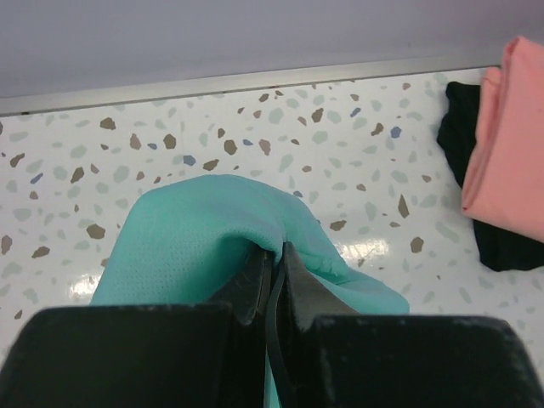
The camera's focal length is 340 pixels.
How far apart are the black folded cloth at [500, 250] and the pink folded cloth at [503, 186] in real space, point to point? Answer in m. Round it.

Looks like 0.07 meters.

